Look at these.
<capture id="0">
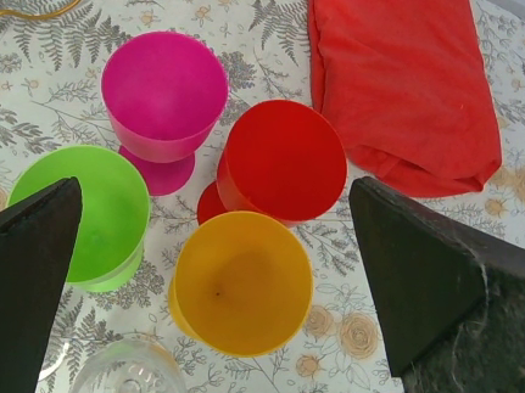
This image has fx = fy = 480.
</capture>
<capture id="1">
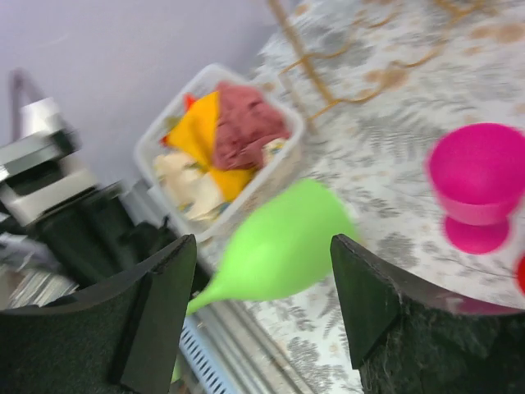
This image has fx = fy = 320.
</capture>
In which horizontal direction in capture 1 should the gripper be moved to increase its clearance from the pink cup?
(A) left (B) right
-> A
